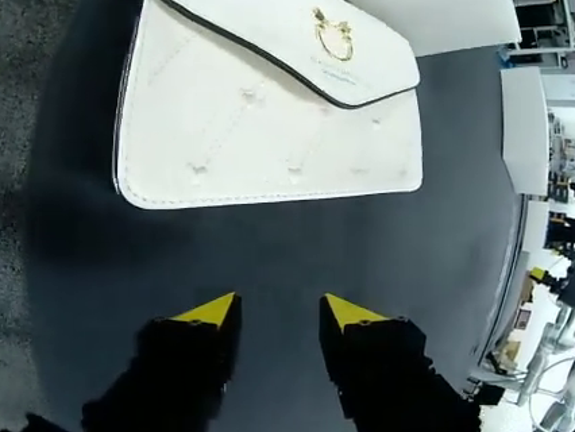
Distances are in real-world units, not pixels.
distance between pixel x=255, y=308 and pixel x=47, y=239: 150 mm
pixel x=477, y=166 distance to camera: 464 mm
pixel x=467, y=249 depth (from camera): 480 mm
depth gap pixel x=135, y=301 vs pixel x=47, y=239: 36 mm
line length pixel x=477, y=166 to pixel x=91, y=199: 590 mm
closer to camera (pixel x=91, y=199 vs pixel x=311, y=380): Pixel x=91, y=199
viewer distance to pixel x=255, y=308: 206 mm
